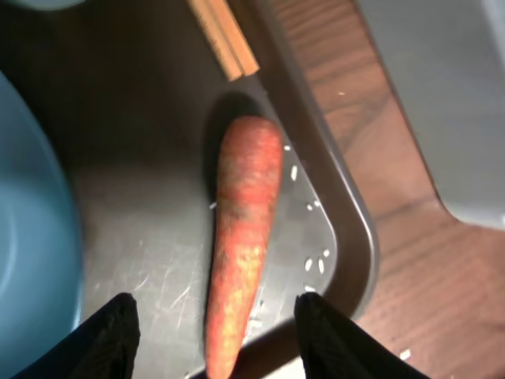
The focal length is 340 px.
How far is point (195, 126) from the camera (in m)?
0.160
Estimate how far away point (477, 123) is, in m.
0.139
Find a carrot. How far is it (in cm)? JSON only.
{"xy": [249, 162], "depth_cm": 13.9}
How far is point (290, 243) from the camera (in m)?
0.174
